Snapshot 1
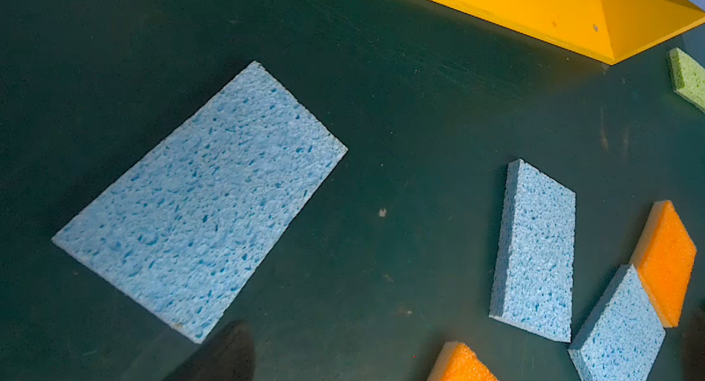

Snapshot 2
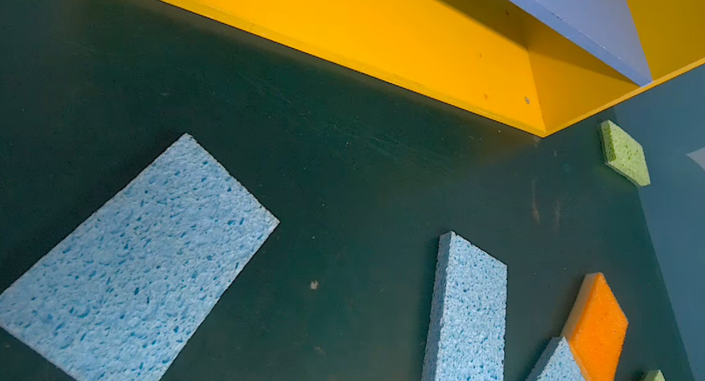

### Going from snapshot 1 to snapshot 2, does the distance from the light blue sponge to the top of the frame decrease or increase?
increase

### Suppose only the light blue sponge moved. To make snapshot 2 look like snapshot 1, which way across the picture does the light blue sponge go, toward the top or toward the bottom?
toward the top

